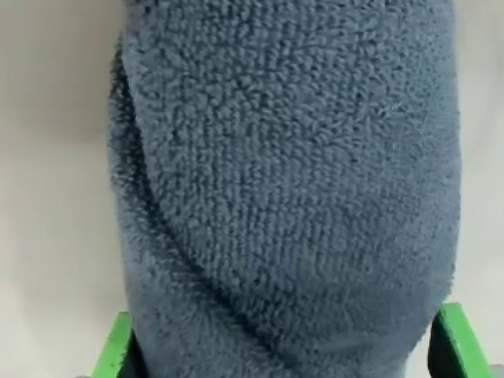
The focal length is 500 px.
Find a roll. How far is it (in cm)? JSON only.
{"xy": [284, 216], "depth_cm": 9.3}
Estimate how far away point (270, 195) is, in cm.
9.1
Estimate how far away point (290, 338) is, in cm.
10.5
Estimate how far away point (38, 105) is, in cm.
14.3
